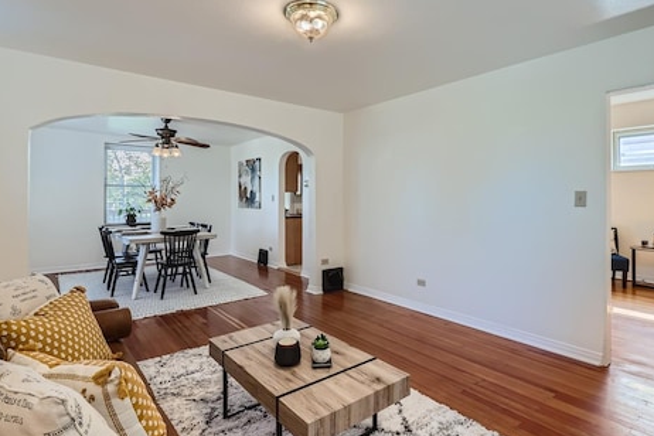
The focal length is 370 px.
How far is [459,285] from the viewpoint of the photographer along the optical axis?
383 cm

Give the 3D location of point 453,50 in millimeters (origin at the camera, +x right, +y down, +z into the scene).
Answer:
(1034, -1364, 2884)

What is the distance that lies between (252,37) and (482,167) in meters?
2.38

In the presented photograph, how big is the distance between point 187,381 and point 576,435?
242cm

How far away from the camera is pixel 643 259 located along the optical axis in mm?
5157

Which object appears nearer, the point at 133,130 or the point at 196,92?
the point at 196,92

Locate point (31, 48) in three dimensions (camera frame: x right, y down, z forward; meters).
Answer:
(-2.35, -1.36, 3.06)

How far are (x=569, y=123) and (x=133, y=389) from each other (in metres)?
3.35

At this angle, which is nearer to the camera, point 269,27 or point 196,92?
point 269,27

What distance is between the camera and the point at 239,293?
5.06m

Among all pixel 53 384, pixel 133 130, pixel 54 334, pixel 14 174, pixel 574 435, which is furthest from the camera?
pixel 133 130

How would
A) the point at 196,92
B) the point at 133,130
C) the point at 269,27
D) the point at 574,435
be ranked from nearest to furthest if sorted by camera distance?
1. the point at 574,435
2. the point at 269,27
3. the point at 196,92
4. the point at 133,130

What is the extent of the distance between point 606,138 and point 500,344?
6.31 ft

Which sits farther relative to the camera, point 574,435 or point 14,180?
point 14,180

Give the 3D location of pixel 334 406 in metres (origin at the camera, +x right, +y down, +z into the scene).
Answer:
(0.04, 0.79, 1.62)

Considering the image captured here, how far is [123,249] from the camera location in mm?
6049

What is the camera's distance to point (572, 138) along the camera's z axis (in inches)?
114

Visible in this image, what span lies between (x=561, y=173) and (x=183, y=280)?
494 cm

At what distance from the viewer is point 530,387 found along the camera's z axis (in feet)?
8.28

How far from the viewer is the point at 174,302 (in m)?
4.69

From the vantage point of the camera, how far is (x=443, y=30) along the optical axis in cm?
253

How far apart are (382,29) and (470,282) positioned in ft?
8.36

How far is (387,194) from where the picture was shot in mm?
4637
